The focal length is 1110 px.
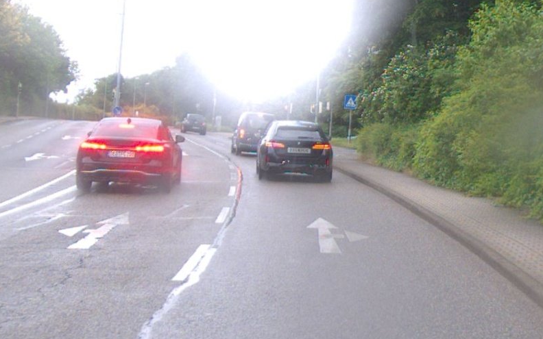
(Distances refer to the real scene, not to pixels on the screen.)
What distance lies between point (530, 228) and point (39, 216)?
24.5 ft

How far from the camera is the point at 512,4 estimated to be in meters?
28.7

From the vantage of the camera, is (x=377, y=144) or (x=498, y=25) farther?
(x=377, y=144)

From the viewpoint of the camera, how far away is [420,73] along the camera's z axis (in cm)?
3826

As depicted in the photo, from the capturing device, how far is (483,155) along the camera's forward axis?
77.3 feet

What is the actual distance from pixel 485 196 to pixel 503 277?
11.3 m

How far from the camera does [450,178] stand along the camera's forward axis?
2646 centimetres

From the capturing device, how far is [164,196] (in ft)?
70.7

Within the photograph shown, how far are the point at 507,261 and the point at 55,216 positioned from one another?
8.03 metres

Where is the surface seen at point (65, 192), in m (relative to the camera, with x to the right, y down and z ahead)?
(-3.87, 0.40, 21.84)

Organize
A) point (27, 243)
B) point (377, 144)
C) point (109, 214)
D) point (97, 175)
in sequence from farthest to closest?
1. point (377, 144)
2. point (97, 175)
3. point (109, 214)
4. point (27, 243)

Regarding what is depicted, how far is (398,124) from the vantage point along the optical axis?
40.5 meters

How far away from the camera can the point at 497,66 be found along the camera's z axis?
91.7 feet

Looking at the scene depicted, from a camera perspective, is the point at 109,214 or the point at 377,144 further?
the point at 377,144

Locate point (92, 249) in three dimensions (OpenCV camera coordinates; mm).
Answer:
(-2034, 877, 13221)

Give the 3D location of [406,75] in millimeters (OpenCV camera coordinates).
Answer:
(4594, -3034, 37427)

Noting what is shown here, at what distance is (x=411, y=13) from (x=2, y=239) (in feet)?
107

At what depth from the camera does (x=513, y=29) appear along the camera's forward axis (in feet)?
94.0

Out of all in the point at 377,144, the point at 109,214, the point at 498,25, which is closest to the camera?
the point at 109,214

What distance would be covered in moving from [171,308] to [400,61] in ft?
103

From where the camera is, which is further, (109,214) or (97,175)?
(97,175)

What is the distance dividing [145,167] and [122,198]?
2.88ft

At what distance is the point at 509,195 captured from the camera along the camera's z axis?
2024cm
